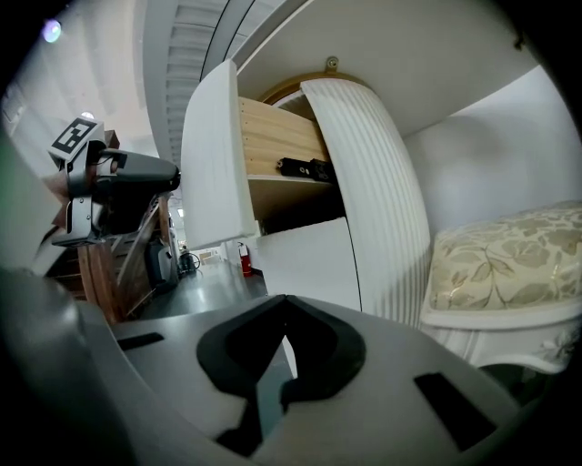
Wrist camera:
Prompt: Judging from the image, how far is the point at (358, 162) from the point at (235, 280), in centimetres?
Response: About 193.2 centimetres

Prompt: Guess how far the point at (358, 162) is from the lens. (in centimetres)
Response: About 14.8 centimetres

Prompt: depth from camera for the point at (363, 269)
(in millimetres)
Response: About 146 millimetres

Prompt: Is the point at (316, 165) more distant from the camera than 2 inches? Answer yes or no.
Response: Yes

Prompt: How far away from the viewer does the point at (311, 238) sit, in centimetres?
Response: About 17.1 centimetres

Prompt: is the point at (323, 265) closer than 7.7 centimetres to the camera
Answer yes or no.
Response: No

